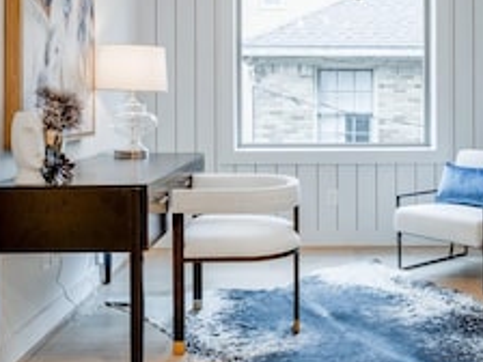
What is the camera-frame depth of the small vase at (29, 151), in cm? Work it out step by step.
Edge pixels: (27, 109), (29, 183)
True size across the line of sight ≈ 26.8 cm
Apparent size = sqrt((29 - 27)^2 + (183 - 109)^2) = 74 px
Focal length ≈ 720 px
Distance from the camera = focal length * true size / apparent size = 720 * 26.8 / 74 = 260.8 cm
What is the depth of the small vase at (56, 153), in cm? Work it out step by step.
Edge pixels: (60, 131), (57, 185)
True size across the line of sight ≈ 20.2 cm
Apparent size = sqrt((60 - 57)^2 + (185 - 131)^2) = 54 px
Distance from the camera = focal length * true size / apparent size = 720 * 20.2 / 54 = 269.3 cm
